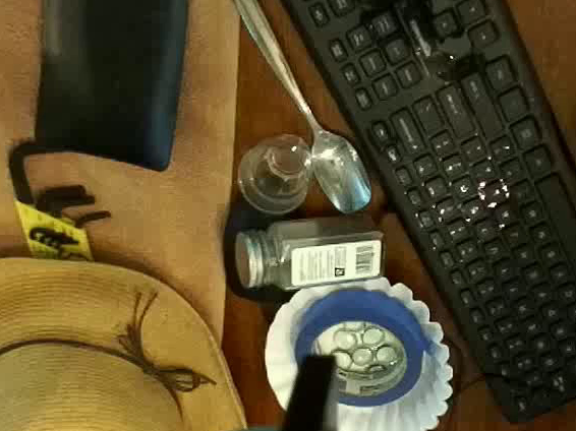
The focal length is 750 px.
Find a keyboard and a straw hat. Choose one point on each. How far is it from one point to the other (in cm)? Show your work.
Keyboard: at (394, 3), depth ≈ 51.9 cm
Straw hat: at (55, 372), depth ≈ 58.4 cm
Offset in the image plane ≈ 37.3 cm
Depth offset = 58.4 - 51.9 = 6.5 cm
Total distance = sqrt(offset in the image plane^2 + depth offset^2) = sqrt(37.3^2 + 6.5^2) = 37.9 cm
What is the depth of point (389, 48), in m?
0.528
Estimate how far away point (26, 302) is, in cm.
60.8
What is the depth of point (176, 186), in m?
0.603
